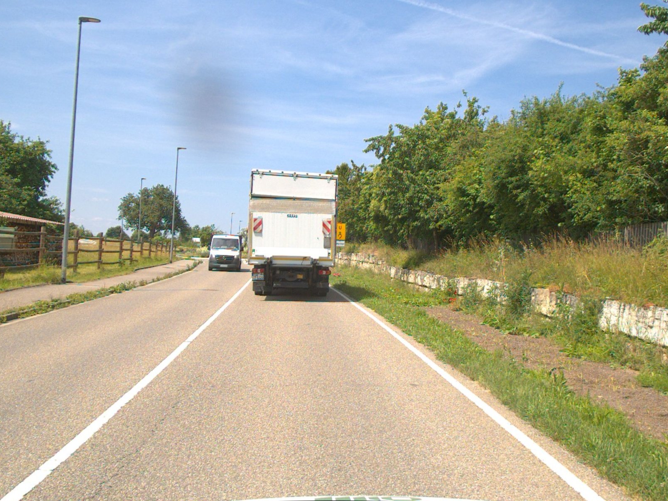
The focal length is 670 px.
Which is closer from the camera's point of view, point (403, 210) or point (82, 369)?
point (82, 369)

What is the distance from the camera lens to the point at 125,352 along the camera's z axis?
9.71 metres

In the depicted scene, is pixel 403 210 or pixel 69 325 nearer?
pixel 69 325

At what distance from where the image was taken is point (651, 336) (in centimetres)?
966

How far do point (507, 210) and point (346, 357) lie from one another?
1294cm

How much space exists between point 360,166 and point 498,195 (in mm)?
32551

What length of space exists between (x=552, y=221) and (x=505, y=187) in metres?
1.64

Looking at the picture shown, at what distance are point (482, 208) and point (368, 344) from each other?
13.9 m

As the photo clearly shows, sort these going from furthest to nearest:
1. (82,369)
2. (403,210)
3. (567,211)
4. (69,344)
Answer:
(403,210)
(567,211)
(69,344)
(82,369)

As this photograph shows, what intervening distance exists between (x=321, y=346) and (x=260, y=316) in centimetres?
474

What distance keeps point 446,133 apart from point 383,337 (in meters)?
21.3

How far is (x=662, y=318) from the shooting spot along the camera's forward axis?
9.55m

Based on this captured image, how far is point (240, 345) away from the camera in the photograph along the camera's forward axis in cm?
1068

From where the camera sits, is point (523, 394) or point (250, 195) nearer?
point (523, 394)

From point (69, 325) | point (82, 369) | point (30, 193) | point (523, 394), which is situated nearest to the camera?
point (523, 394)

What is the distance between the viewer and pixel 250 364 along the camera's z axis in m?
8.95

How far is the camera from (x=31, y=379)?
24.9 ft

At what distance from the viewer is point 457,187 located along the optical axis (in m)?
23.7

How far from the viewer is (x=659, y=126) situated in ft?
43.8

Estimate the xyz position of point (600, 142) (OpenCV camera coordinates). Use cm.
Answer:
(654, -253, 1651)

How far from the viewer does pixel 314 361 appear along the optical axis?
30.6 feet

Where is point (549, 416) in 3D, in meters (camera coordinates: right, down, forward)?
(1.95, 1.44, 6.12)

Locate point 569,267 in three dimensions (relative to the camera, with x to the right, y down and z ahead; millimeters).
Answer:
(4950, 341, 14209)
